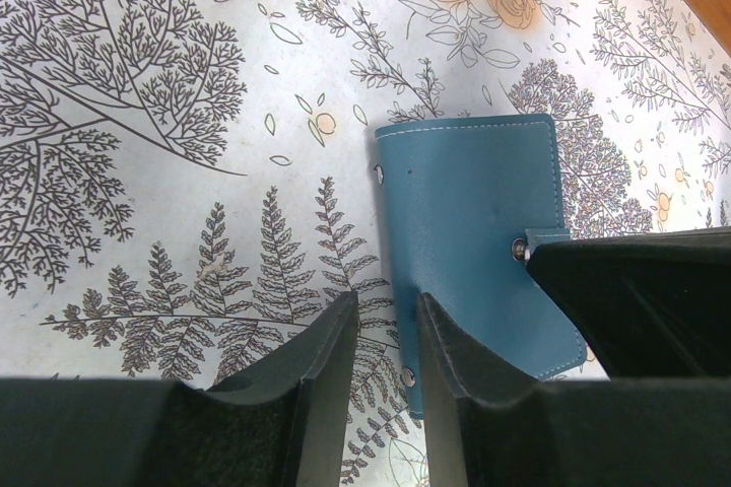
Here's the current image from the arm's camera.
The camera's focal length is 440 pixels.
You're trying to reach the flower-patterned table covering. Move left or right?
Answer: left
How much more forward travel do the fingers need to be level with the flower-patterned table covering in inches? Leave out the unit.
Answer: 1.2
